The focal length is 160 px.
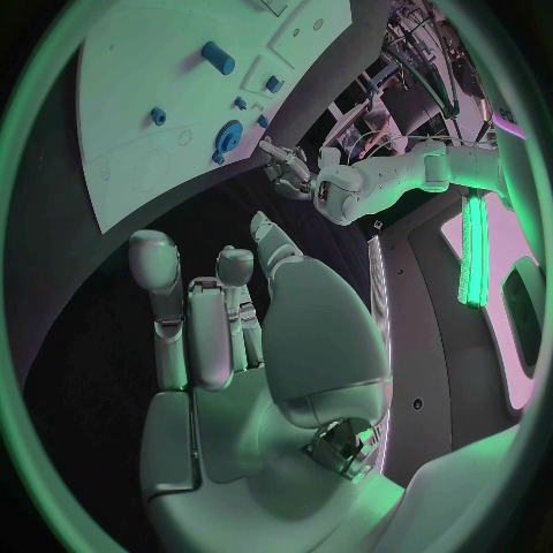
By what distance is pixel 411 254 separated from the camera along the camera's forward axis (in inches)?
60.58

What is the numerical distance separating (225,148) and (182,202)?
5.37 inches

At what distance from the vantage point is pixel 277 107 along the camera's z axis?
0.27 meters

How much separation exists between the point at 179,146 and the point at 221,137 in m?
0.08

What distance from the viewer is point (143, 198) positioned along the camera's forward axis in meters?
0.17

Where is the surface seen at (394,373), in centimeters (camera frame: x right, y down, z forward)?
(103.8, 66.7, 97.4)

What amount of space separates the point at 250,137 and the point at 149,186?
0.25m

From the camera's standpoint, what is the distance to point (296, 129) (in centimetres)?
48.9

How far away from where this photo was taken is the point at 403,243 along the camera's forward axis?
1748mm

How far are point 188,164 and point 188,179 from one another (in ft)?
0.11

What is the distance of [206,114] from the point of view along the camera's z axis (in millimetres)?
162

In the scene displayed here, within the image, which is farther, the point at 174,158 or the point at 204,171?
the point at 204,171

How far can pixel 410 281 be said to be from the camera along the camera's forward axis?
53.24 inches

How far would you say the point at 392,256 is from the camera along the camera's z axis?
1806mm

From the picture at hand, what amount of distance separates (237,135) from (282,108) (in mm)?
169

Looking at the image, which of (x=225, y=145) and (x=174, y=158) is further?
(x=225, y=145)

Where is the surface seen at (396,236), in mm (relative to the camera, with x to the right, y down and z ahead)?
(1952, -496, 1942)

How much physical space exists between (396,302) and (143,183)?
6.491 feet

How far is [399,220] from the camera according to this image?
209.4 cm

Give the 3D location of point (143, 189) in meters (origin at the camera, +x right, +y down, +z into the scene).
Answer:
(-0.185, -0.100, 0.163)
